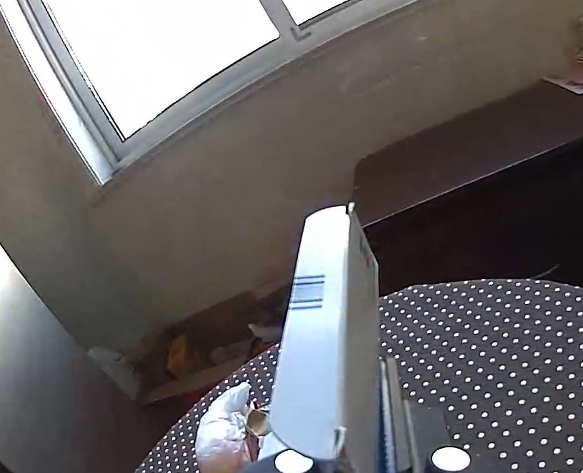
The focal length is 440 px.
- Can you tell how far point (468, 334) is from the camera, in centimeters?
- 33.5 cm
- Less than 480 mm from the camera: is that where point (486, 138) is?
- No
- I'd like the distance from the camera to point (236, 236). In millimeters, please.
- 1401 mm
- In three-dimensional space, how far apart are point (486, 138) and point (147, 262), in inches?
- 46.0 in
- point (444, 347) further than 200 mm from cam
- Yes
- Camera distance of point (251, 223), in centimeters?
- 137.1 cm
